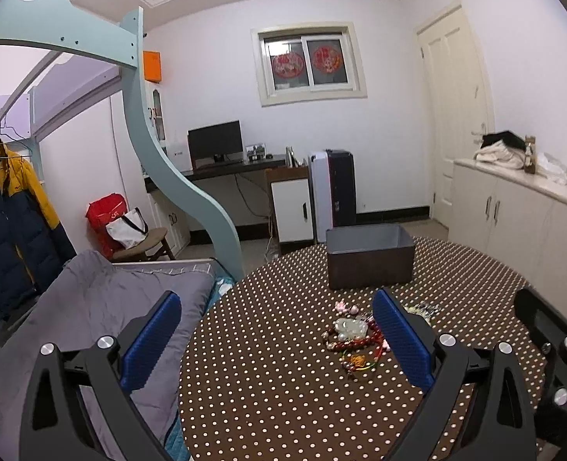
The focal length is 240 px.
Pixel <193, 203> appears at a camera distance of 82.1cm.
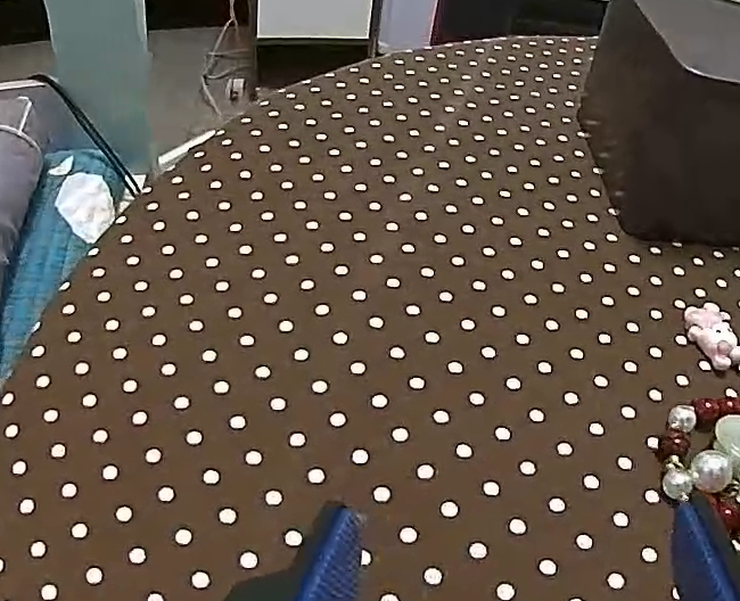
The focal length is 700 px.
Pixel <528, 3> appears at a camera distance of 211.7cm.
